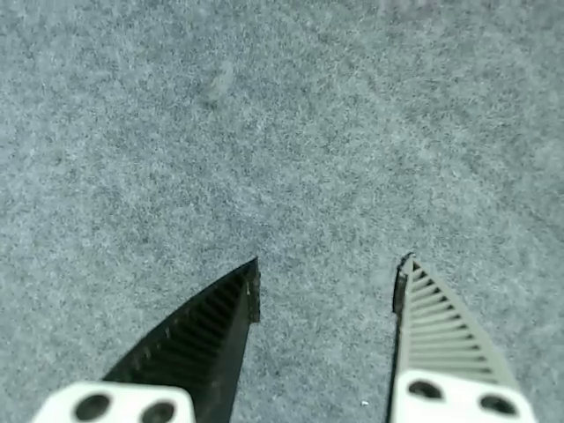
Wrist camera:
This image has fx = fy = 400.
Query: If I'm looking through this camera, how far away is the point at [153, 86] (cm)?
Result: 19.7
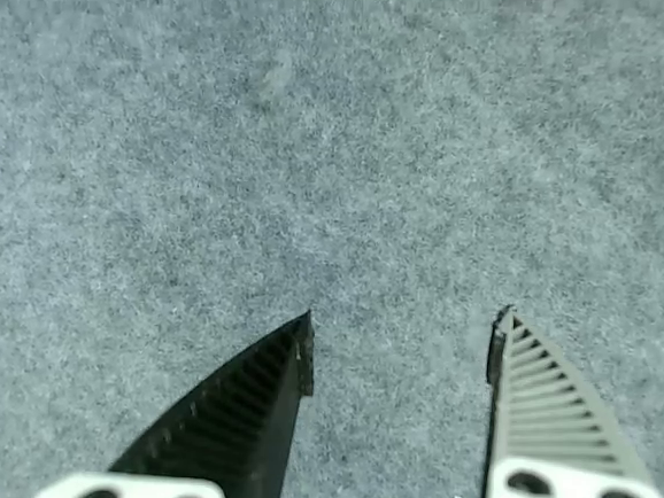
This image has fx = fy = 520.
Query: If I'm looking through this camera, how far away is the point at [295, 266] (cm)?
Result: 19.5
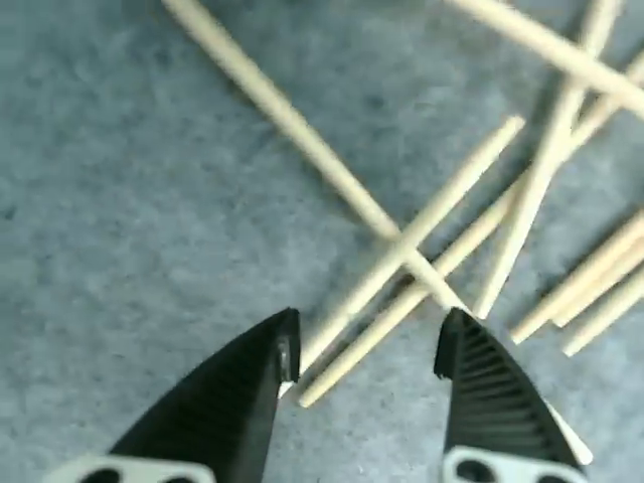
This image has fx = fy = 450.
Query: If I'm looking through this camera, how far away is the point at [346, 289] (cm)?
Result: 14.0
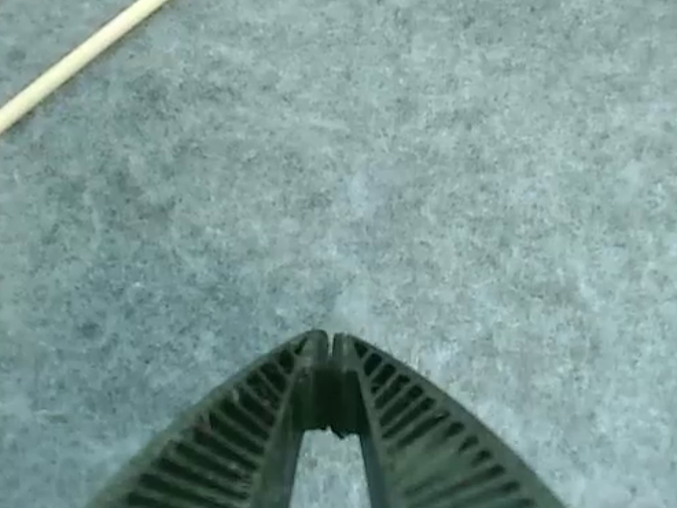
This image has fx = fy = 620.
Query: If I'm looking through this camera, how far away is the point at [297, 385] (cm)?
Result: 11.5
